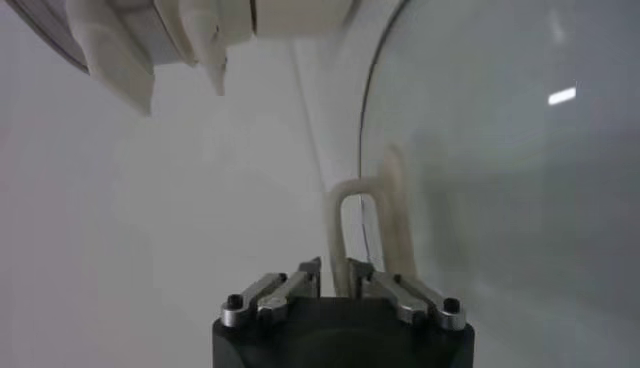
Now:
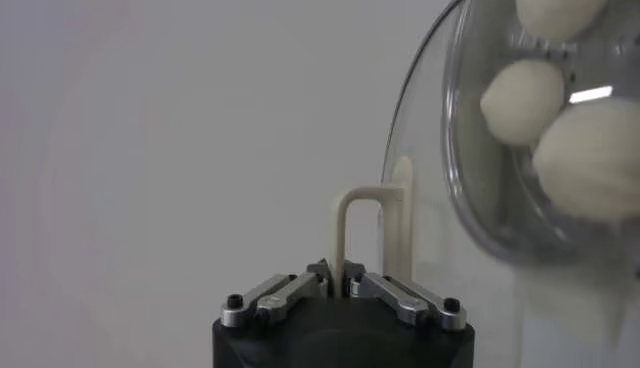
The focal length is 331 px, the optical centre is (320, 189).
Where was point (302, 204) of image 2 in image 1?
[94, 157]
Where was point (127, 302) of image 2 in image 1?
out of view
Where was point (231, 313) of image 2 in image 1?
on the gripper
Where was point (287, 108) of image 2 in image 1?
[48, 66]
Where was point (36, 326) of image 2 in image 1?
out of view
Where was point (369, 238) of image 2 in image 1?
[172, 170]
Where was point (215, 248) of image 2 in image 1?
[13, 228]
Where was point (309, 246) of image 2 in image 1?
[114, 195]
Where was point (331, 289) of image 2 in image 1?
moved
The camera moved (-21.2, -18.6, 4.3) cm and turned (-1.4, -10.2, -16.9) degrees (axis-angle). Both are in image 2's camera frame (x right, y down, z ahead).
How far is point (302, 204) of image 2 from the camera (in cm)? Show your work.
Match in image 1: (94, 157)
Lens distortion: small
Without the rotation = (94, 157) rotated by (1.4, 10.2, 16.9) degrees = (188, 102)
Parallax in x = 188 - 302 = -114 px
Pixels from centre = 188 - 320 = -132 px
Depth = (focal length * move right - pixels from centre * move ahead) / parallax = (331 * (-21.2) - (-132) * 4.3) / (-114) = (-7017.2 - (-567.6)) / (-114) = -6449.6 / (-114) = 56.6 cm
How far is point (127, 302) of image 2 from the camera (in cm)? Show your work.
Match in image 1: out of view, so can't triangulate
Estimated depth ~ 57.6 cm
